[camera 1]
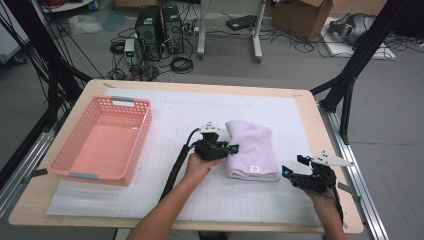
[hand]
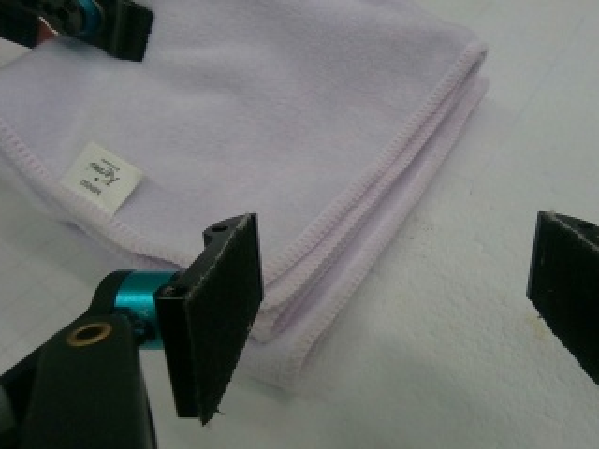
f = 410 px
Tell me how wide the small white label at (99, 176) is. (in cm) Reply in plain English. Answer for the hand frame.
2.1 centimetres wide.
